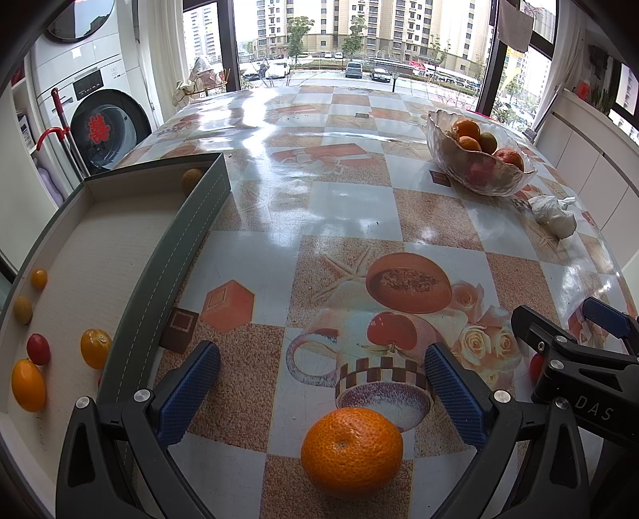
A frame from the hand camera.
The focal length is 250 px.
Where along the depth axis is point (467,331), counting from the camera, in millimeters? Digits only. 119
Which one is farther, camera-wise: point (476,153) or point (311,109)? point (311,109)
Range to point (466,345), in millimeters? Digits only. 114
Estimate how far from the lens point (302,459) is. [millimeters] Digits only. 70
